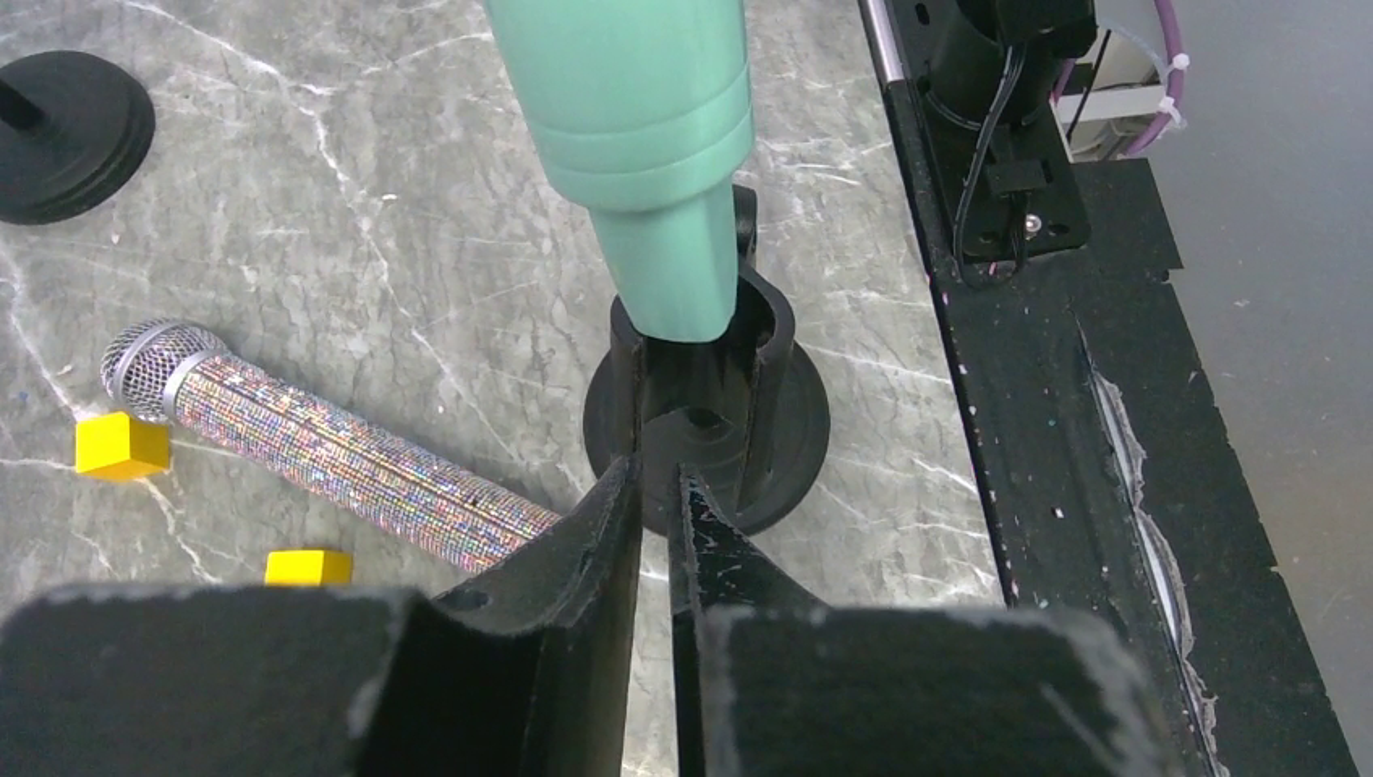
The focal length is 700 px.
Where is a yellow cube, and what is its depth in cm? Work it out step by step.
Position in the image: (122, 444)
Opposite edges: (122, 413), (122, 479)
Size in the image = 479 - 413 = 66 px
True size ≈ 3.2 cm
Depth = focal length * true size / size in the image = 700 * 3.2 / 66 = 33.9 cm
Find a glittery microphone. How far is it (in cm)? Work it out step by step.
Position in the image: (174, 376)
Opposite edges: (307, 487), (343, 409)
Size in the image = sqrt((343 - 307)^2 + (487 - 409)^2) = 86 px
True size ≈ 3.6 cm
Depth = focal length * true size / size in the image = 700 * 3.6 / 86 = 29.3 cm
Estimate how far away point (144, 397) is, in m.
0.307
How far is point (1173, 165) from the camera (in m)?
0.367
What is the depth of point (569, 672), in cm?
6.4
